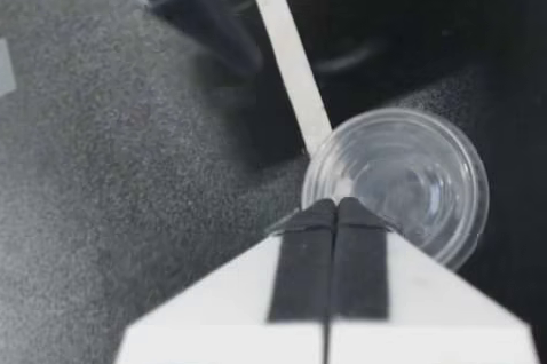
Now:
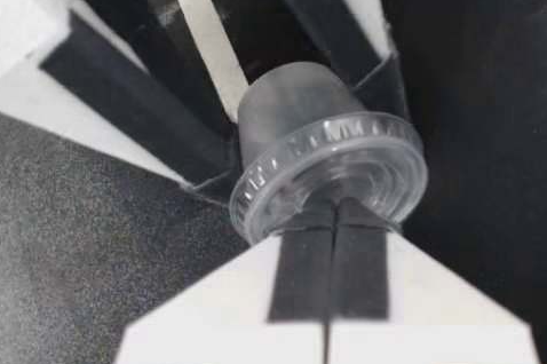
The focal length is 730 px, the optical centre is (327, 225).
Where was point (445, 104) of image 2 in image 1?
[513, 159]
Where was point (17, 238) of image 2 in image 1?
[94, 244]
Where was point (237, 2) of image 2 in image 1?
[326, 50]
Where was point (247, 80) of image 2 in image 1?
[330, 121]
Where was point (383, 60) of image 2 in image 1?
moved
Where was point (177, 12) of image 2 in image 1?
[270, 53]
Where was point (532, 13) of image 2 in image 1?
out of view
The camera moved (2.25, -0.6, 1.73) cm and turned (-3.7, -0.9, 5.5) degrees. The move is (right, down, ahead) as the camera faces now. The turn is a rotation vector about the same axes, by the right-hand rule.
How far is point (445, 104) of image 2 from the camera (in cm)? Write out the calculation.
Match in image 1: (513, 159)
Lens distortion: small
Without the rotation = (513, 159) rotated by (3.7, 0.9, -5.5) degrees = (517, 92)
Disparity in x = 517 - 445 = 72 px
Pixels from centre = 517 - 327 = 190 px
Depth = (focal length * move right - pixels from centre * move ahead) / disparity = (730 * 2.25 - 190 * 1.73) / 72 = (1642.5 - 328.7) / 72 = 1313.8 / 72 = 18.2 cm
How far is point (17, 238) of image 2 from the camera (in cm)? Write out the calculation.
Match in image 1: (94, 244)
Lens distortion: small
Without the rotation = (94, 244) rotated by (3.7, 0.9, -5.5) degrees = (107, 219)
Disparity in x = 107 - 17 = 90 px
Pixels from centre = 107 - 327 = -220 px
Depth = (focal length * move right - pixels from centre * move ahead) / disparity = (730 * 2.25 - (-220) * 1.73) / 90 = (1642.5 - (-380.6)) / 90 = 2023.1 / 90 = 22.5 cm
